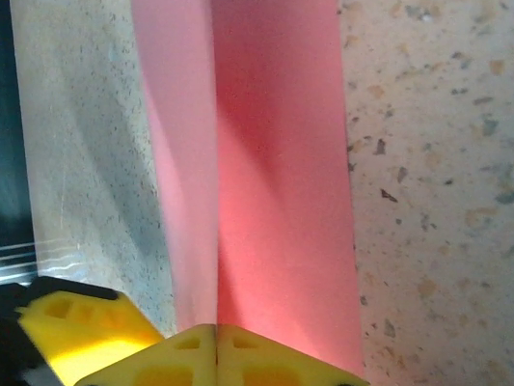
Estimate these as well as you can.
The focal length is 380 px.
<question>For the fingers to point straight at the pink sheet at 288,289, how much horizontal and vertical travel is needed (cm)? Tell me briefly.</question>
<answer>Just 2.0 centimeters to the right and 0.3 centimeters up.</answer>
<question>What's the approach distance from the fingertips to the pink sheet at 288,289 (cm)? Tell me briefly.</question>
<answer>Looks like 1.8 centimeters.</answer>
